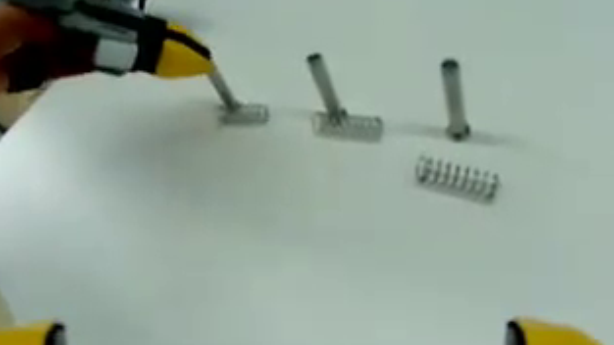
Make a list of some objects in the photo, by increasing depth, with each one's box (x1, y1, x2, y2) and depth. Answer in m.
1. metal spring: [416, 157, 498, 202]; 0.220 m
2. metal rod: [441, 59, 471, 141]; 0.251 m
3. metal rod: [308, 53, 347, 122]; 0.307 m

